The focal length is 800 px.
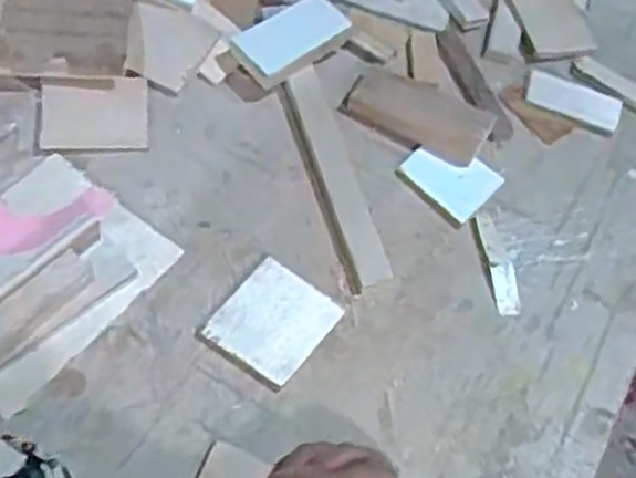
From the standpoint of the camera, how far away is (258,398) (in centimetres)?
56.3

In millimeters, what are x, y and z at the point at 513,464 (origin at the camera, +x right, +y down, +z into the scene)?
(139, 160, 562)

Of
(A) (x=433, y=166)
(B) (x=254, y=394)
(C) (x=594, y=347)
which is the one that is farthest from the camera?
(A) (x=433, y=166)

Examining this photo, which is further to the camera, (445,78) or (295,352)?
(445,78)

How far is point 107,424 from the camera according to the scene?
1.777ft

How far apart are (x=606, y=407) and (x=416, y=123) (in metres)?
0.284

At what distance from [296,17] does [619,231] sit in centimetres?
34.1

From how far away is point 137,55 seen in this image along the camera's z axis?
680 millimetres

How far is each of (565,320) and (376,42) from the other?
1.016ft

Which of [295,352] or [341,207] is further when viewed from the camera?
[341,207]

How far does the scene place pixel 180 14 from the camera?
706 millimetres

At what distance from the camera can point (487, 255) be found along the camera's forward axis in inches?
25.53

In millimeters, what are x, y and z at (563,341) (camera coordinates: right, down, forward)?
(192, 80, 620)

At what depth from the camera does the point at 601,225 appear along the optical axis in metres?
0.680

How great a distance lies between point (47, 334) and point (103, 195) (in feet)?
0.414

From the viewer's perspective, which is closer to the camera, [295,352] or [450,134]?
[295,352]

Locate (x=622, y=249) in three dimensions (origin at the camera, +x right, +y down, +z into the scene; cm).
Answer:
(25.7, 0.9, 67.2)

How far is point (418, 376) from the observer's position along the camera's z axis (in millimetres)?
585

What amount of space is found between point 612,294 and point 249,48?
375 millimetres

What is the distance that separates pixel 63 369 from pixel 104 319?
0.146ft

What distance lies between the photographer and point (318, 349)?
58.2 centimetres

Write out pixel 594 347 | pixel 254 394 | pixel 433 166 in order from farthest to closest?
pixel 433 166, pixel 594 347, pixel 254 394

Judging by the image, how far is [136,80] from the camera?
26.61 inches
